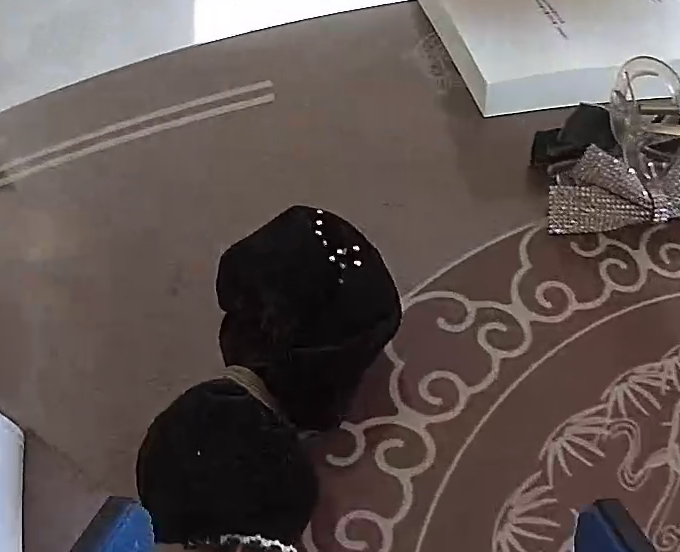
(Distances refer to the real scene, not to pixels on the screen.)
- The spot at pixel <388, 302> and the spot at pixel <81, 70>: distance?
- Around 1.429 metres.
- Estimate how far from the lens the spot at pixel <81, 70> is.
- Around 1.355 metres.
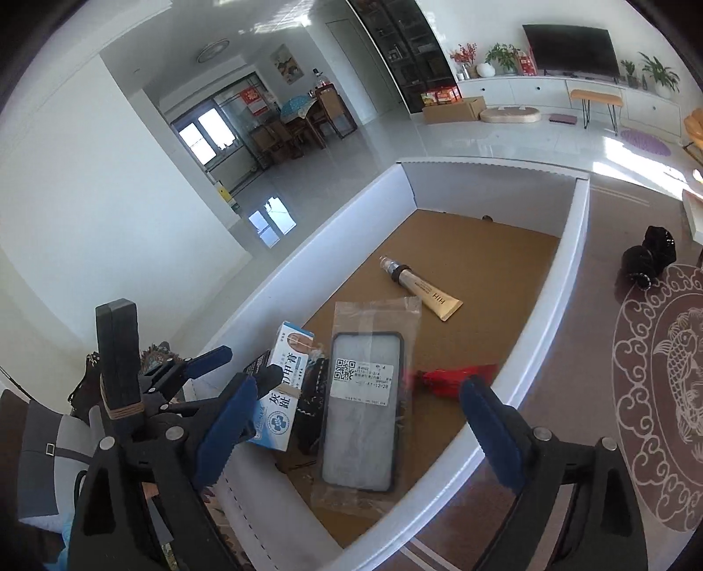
- The spot at pixel <562, 187> and the spot at pixel <471, 494>: distance?
- Around 0.331 metres.
- Estimate how far from the lens the spot at pixel <536, 398> is.
- Around 0.187 metres.
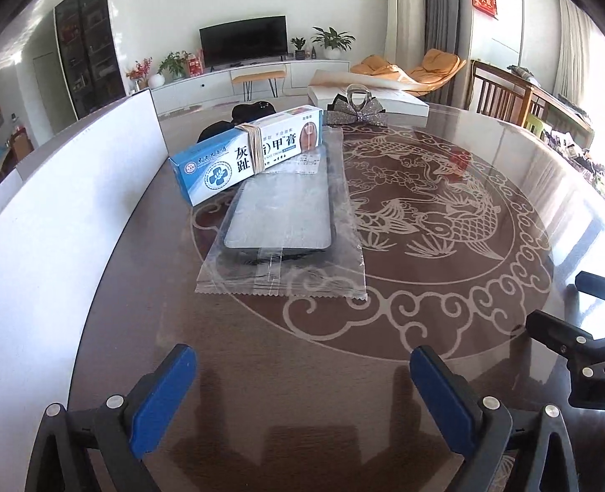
- The spot at pixel <193, 421> and the spot at pixel <234, 320>: distance?
- Around 0.060 metres.
- Estimate how far from the lens the spot at pixel <193, 421> is.
- Around 0.094 metres.
